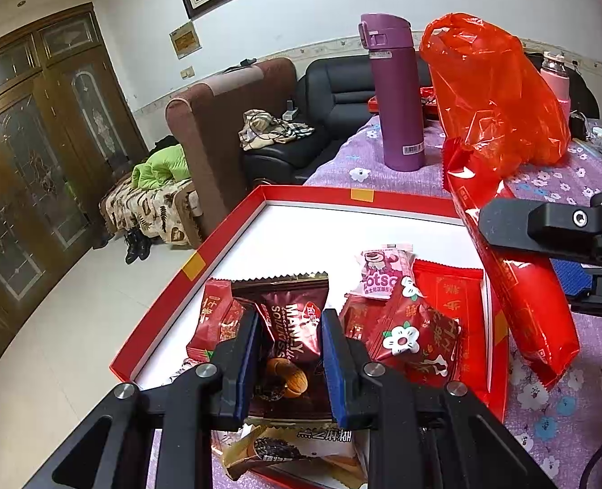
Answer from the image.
* **the dark brown snack packet near [292, 337] depth:** 0.110 m.
* **straight-line distance the purple flask near [393, 95] to the red tray near [231, 230]:** 0.259 m.
* **nearer of the red tray near [231, 230] and the pink packet near [382, 272]:** The pink packet.
* **distance from camera to the red plastic bag near [496, 90]:** 0.259 m.
* **real distance the gold-edged packet near [285, 450] to the red plastic bag near [496, 90]:** 0.433 m.
